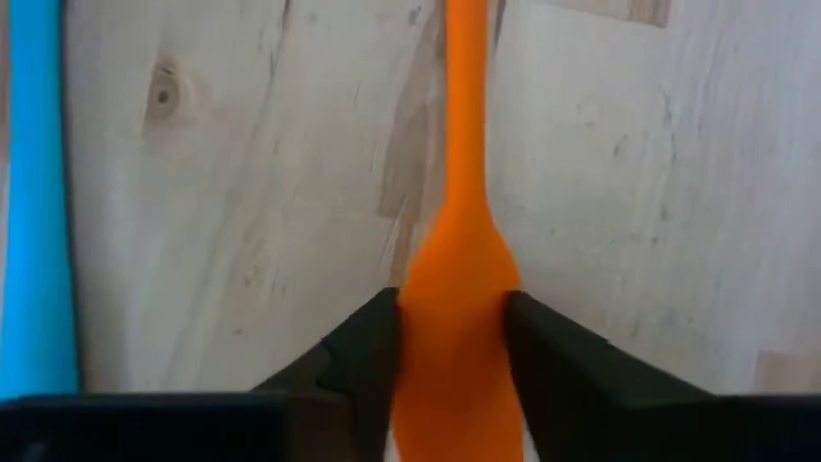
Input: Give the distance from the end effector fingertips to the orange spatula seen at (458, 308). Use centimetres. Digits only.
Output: 1.1
